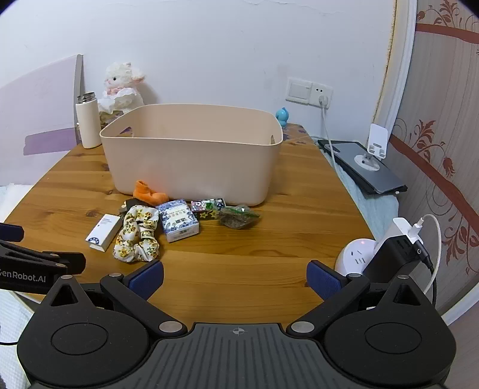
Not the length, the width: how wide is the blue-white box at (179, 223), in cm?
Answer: about 4.7 cm
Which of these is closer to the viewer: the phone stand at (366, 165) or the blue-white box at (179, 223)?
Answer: the blue-white box
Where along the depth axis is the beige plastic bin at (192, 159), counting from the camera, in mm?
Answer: about 298 mm
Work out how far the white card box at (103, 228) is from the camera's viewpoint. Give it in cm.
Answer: about 28.2 cm
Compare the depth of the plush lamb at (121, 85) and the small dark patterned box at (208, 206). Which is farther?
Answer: the plush lamb
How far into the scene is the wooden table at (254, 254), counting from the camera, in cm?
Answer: about 29.7 cm
